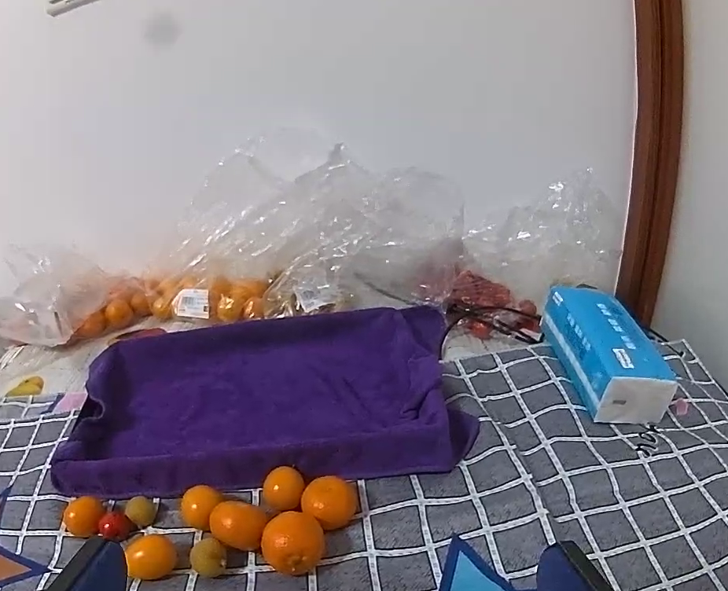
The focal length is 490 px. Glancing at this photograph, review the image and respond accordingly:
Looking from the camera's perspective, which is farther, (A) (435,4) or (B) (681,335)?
(B) (681,335)

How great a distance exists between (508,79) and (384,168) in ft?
0.711

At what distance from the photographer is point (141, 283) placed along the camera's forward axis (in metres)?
0.652

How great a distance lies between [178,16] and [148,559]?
2.077 feet

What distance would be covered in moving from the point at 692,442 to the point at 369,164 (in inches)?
20.04

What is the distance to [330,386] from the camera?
46.2 cm

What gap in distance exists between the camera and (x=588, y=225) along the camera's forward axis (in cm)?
56.8

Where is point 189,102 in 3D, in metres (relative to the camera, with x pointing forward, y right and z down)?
(0.594, -0.225, -0.273)

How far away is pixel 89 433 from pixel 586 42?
2.534 ft

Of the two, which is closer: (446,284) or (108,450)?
(108,450)

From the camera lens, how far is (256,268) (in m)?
0.620

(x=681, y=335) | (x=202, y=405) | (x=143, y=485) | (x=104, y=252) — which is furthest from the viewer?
(x=104, y=252)

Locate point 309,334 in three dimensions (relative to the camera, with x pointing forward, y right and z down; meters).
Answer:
(0.532, -0.060, 0.043)

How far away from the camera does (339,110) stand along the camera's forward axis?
61.3 cm

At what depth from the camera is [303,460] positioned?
35.0 centimetres

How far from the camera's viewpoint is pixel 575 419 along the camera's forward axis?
1.311 ft

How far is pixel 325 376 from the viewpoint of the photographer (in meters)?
0.475

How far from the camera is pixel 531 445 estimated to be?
1.252 feet

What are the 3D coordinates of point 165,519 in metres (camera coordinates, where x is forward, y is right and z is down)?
(0.321, -0.154, 0.168)

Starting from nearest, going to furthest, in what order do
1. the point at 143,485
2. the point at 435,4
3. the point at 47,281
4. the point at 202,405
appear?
the point at 143,485 → the point at 202,405 → the point at 47,281 → the point at 435,4

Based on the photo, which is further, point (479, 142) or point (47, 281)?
point (479, 142)

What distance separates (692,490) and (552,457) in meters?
0.133

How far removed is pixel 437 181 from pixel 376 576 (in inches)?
14.13
